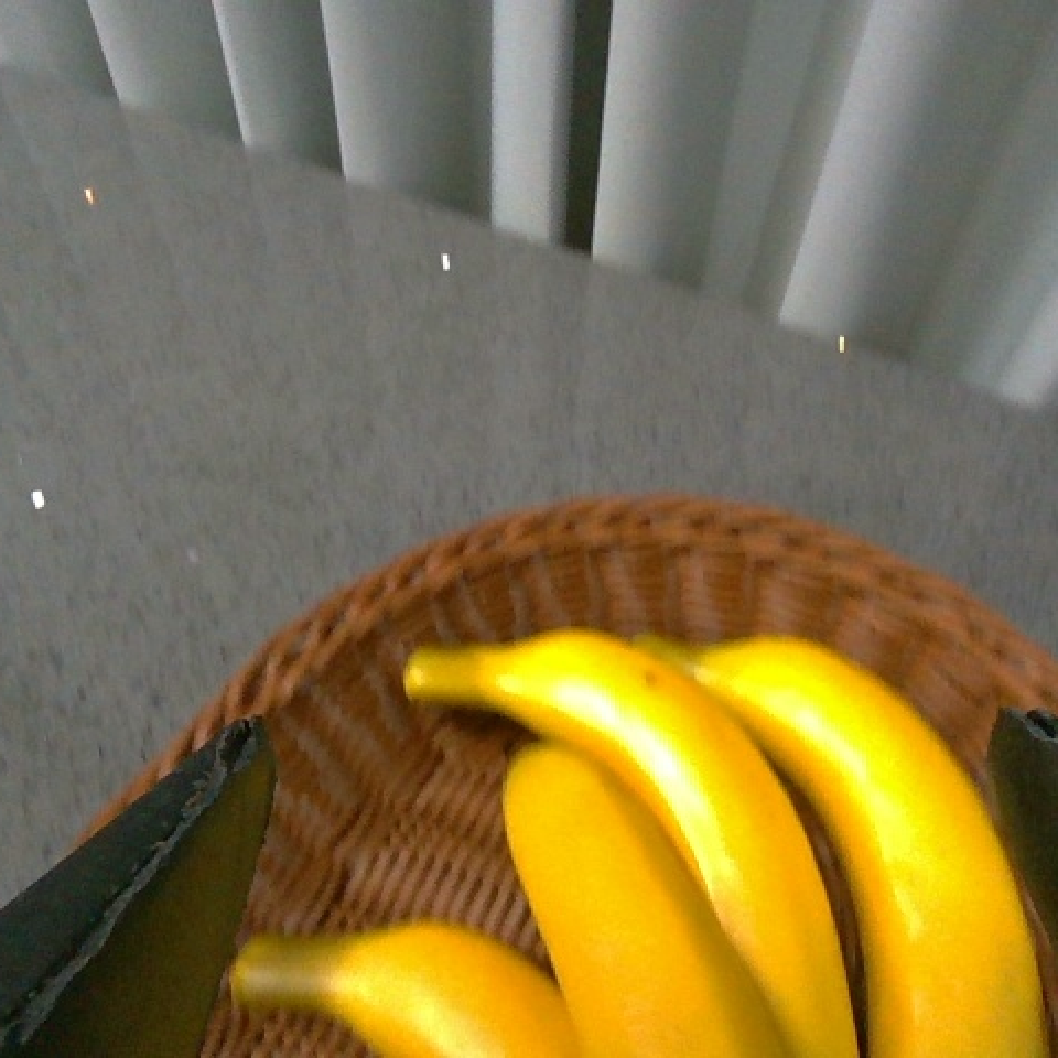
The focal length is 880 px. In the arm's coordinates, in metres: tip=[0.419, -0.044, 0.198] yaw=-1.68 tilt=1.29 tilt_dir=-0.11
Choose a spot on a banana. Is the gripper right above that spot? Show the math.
Banana: pixel (426, 990)
Spot straight below the gripper: (547, 1045)
Offset right in the picture ≈ -0.027 m
Offset up in the picture ≈ 0.010 m
Picture right, in the arm's axes = (cos(yaw), sin(yaw)) = (cos(-1.68), sin(-1.68)) = (-0.109, -0.994)
Picture up, in the arm's axes = (-sin(yaw), cos(yaw)) = (0.994, -0.109)
Move = offset right × picture right + offset up × picture up = -0.027 × (-0.109, -0.994) + 0.010 × (0.994, -0.109) = (0.013, 0.026) m
Target = tip + move = (0.419, -0.044) + (0.013, 0.026) = (0.432, -0.018) m
Length of the move = √(0.013² + 0.026²) = 0.029 m
Lined up (within 0.02 m)? 0.029 ≥ 0.02, so no
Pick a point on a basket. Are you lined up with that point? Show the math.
Basket: pixel (386, 810)
Spot straight below the gripper: (547, 1045)
Offset right in the picture ≈ -0.047 m
Offset up in the picture ≈ 0.071 m
Picture right, in the arm's axes = (cos(yaw), sin(yaw)) = (cos(-1.68), sin(-1.68)) = (-0.109, -0.994)
Picture up, in the arm's axes = (-sin(yaw), cos(yaw)) = (0.994, -0.109)
Move = offset right × picture right + offset up × picture up = -0.047 × (-0.109, -0.994) + 0.071 × (0.994, -0.109) = (0.076, 0.039) m
Target = tip + move = (0.419, -0.044) + (0.076, 0.039) = (0.495, -0.005) m
Length of the move = √(0.076² + 0.039²) = 0.085 m
Lined up (within 0.02 m)? 0.085 ≥ 0.02, so no
